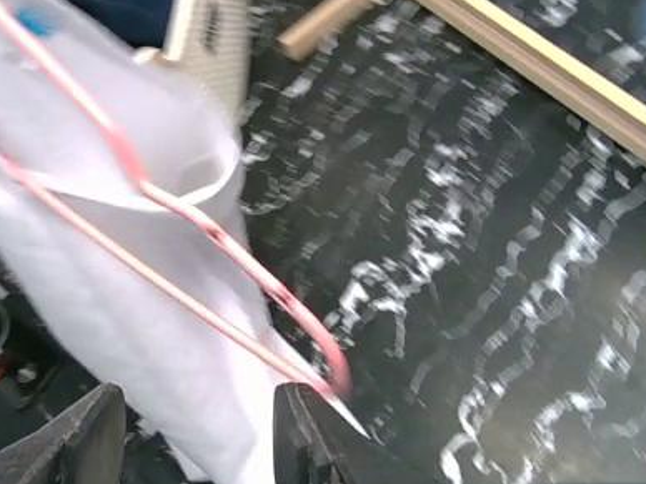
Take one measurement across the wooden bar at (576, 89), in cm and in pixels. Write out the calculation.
Real span ~ 3.6 cm
Endpoints: (566, 105), (591, 69)
Apparent span = sqrt((591 - 566)**2 + (105 - 69)**2) = 44 px
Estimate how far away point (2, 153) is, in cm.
27.9
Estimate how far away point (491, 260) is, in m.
0.535
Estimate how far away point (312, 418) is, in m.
0.123
